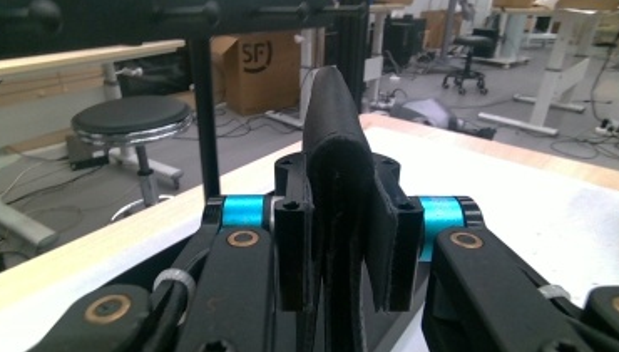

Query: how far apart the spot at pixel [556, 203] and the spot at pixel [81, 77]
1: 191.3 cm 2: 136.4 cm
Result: 1: 191.3 cm
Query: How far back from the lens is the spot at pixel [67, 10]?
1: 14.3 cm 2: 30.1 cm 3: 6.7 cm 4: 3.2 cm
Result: 1: 14.3 cm
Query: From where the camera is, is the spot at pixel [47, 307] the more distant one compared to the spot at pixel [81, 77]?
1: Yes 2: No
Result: 2: No
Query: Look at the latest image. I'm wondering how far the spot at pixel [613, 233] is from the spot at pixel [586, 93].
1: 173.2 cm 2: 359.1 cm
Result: 2: 359.1 cm
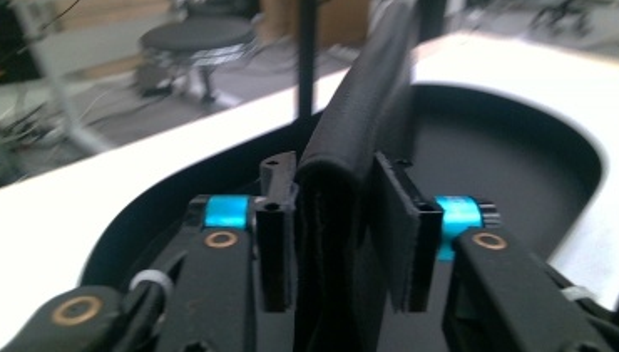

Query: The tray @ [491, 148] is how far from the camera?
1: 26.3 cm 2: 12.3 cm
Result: 1: 26.3 cm
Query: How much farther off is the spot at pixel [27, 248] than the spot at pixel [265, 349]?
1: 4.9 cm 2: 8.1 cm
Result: 1: 4.9 cm
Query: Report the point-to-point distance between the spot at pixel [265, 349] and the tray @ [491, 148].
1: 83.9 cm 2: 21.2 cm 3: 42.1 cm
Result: 2: 21.2 cm
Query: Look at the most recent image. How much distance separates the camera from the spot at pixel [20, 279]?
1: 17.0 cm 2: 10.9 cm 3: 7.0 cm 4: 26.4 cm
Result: 1: 17.0 cm
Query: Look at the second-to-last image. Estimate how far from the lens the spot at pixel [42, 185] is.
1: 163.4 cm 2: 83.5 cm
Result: 1: 163.4 cm
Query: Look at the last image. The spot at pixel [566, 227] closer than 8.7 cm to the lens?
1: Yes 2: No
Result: 2: No
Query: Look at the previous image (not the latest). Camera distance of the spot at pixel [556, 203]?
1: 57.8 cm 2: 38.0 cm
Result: 2: 38.0 cm
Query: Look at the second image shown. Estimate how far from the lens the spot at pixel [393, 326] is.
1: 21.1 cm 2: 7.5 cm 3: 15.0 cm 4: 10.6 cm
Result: 3: 15.0 cm
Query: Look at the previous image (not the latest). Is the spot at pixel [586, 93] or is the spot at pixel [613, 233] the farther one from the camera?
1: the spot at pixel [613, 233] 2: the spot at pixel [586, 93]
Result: 2: the spot at pixel [586, 93]
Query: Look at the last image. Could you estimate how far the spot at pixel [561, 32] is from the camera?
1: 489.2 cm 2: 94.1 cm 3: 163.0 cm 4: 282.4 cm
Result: 4: 282.4 cm
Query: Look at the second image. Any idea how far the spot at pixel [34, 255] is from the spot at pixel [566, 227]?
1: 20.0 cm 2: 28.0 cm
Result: 2: 28.0 cm
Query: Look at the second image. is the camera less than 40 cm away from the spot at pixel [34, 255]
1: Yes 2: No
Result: 1: Yes
